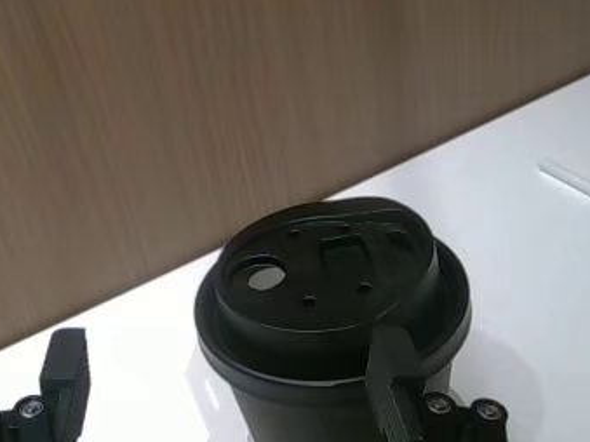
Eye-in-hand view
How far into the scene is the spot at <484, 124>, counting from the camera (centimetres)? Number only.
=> 52.5
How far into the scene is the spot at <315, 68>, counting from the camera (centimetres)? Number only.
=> 42.3
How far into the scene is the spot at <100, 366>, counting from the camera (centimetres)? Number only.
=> 35.6
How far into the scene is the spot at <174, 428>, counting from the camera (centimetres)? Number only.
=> 31.5
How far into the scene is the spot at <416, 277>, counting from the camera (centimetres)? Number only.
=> 20.2
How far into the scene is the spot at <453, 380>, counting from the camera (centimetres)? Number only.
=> 31.3
